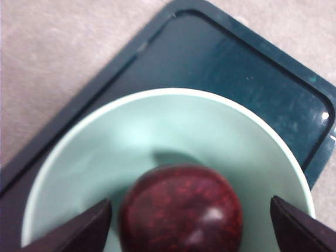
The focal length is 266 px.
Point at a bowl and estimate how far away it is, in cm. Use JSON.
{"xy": [88, 158], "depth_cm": 13.3}
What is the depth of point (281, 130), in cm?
19.0
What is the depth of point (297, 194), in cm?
12.5
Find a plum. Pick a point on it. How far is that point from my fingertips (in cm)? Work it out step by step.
Where the fingertips would meet: pixel (193, 204), depth ≈ 12.3 cm
Plum: pixel (182, 225), depth ≈ 10.4 cm
Forward = object depth - fingertip depth = 10.4 - 12.3 = -1.9 cm
Right of the fingertips ≈ -0.5 cm
Down from the fingertips ≈ 0.3 cm
Straight-line distance = √(forward² + right² + down²) = √((-1.9)² + (-0.5)² + 0.3²) = 2.0 cm
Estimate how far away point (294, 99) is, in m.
0.20
